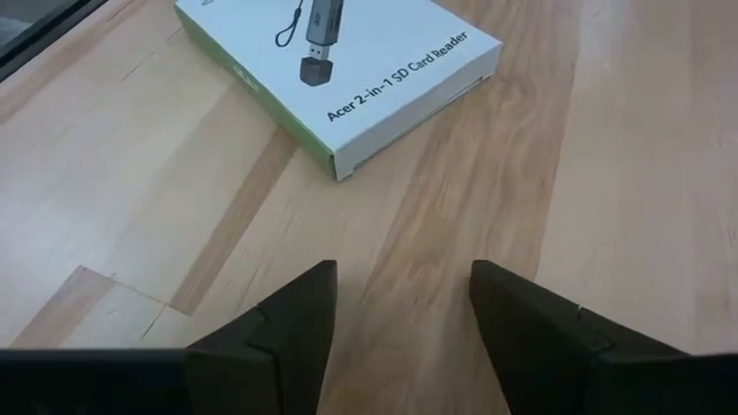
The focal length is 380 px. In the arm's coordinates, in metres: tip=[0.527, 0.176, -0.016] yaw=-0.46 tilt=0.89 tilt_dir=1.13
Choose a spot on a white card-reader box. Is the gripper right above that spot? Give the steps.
White card-reader box: pixel (336, 67)
Spot straight below the gripper: (405, 275)
Error right in the picture ≈ -0.023 m
Error up in the picture ≈ 0.071 m
Picture right, in the arm's axes = (cos(yaw), sin(yaw)) = (cos(-0.46), sin(-0.46)) = (0.896, -0.444)
Picture up, in the arm's axes = (-sin(yaw), cos(yaw)) = (0.444, 0.896)
Move = error right × picture right + error up × picture up = -0.023 × (0.896, -0.444) + 0.071 × (0.444, 0.896) = (0.011, 0.074) m
Target = tip + move = (0.527, 0.176) + (0.011, 0.074) = (0.538, 0.250) m
Length of the move = √(0.011² + 0.074²) = 0.075 m
Lined up (within 0.02 m)? 0.075 ≥ 0.02, so no
